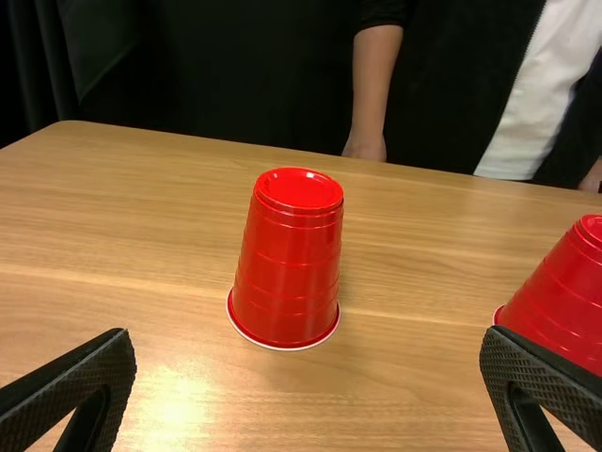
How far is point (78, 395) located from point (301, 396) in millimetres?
205

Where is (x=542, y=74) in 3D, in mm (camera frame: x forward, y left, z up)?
(575, -376, 236)

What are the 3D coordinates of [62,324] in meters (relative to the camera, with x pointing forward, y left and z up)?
(0.267, 0.177, -0.073)

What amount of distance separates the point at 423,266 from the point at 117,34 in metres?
0.62

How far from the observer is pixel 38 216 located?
0.37m

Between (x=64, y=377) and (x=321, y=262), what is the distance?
196 millimetres

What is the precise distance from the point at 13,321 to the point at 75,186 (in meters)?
0.21

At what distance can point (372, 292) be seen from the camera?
13.47 inches

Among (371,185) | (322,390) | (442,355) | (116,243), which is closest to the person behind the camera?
(322,390)

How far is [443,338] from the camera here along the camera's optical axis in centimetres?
30.5

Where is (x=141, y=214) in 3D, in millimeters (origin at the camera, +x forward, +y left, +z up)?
(398, 177, 11)

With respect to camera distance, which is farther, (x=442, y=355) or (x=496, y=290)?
(x=496, y=290)

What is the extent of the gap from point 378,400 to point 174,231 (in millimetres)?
253

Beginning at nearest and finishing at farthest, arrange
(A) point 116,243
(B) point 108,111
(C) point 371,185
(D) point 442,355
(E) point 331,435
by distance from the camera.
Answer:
(E) point 331,435 → (D) point 442,355 → (A) point 116,243 → (C) point 371,185 → (B) point 108,111

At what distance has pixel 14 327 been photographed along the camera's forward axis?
0.853 ft

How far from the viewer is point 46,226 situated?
1.179 feet

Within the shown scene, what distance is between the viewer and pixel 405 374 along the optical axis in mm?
271

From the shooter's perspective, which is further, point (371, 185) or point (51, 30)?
point (51, 30)

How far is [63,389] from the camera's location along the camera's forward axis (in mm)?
62

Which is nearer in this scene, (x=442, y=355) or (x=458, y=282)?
(x=442, y=355)

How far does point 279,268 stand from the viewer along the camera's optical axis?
0.814 ft

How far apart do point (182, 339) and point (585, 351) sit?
0.29 m

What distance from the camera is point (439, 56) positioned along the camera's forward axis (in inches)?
22.55
